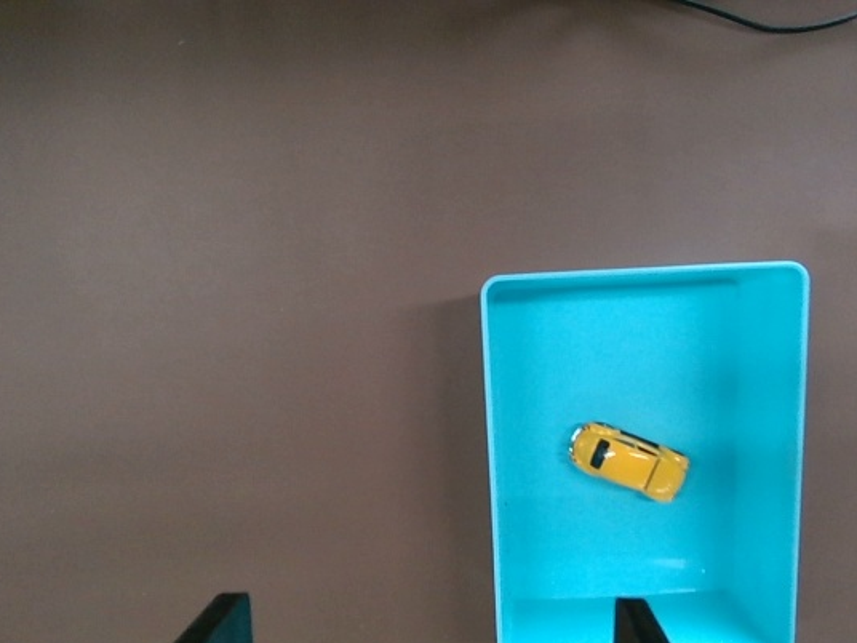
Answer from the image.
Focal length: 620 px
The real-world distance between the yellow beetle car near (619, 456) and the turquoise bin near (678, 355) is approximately 0.11 metres.
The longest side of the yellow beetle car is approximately 0.11 metres.
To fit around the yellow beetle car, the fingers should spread 0.04 metres.
